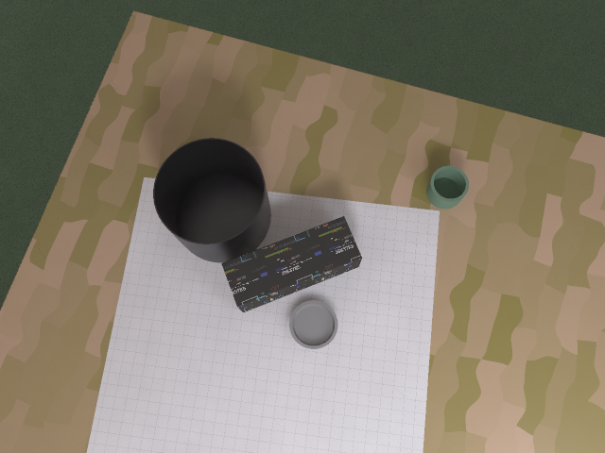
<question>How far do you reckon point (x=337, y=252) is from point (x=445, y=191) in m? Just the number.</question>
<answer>0.203</answer>
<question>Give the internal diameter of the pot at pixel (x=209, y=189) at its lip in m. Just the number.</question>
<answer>0.138</answer>
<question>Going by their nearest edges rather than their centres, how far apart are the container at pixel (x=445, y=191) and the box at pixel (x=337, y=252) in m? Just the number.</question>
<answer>0.132</answer>
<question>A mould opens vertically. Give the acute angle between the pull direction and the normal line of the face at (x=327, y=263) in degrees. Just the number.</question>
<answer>0</answer>
